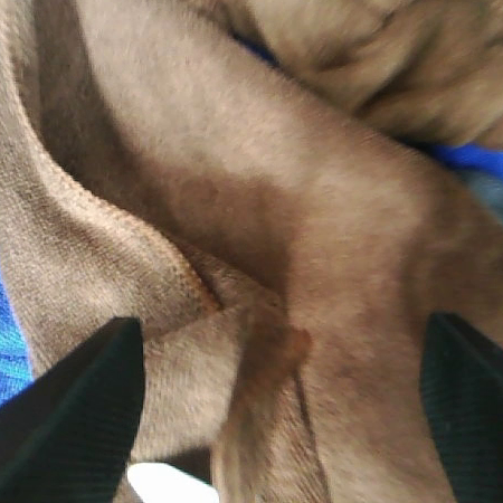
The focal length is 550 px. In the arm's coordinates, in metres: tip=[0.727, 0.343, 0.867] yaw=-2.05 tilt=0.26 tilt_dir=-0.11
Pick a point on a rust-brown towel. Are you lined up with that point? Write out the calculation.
Rust-brown towel: at (294, 190)
Where the gripper would land: (293, 287)
Gap right in the image: about 0.000 m
Gap up in the image: about 0.031 m
Image right, in the arm's axes = (cos(yaw), sin(yaw)) = (cos(-2.05), sin(-2.05)) = (-0.461, -0.887)
Image up, in the arm's axes = (-sin(yaw), cos(yaw)) = (0.887, -0.461)
Move = gap right * image right + gap up * image up = 0.000 * (-0.461, -0.887) + 0.031 * (0.887, -0.461) = (0.027, -0.014) m
Goal = tip + move = (0.727, 0.343) + (0.027, -0.014) = (0.754, 0.329) m
Length of the move = sqrt(0.027^2 + (-0.014)^2) = 0.030 m
Lined up (within 0.02 m)? 0.030 >= 0.02, so no
